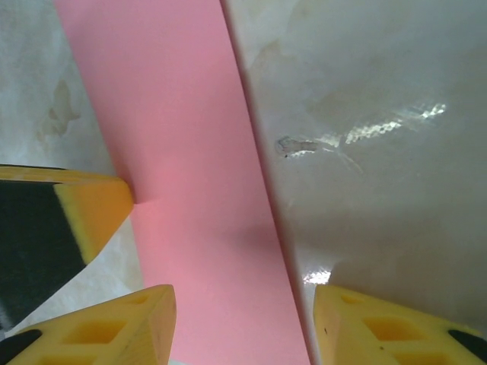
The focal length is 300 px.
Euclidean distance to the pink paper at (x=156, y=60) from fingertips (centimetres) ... 10
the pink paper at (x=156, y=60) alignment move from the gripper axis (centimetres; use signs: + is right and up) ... (-4, 7)
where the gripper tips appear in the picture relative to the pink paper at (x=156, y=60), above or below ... below
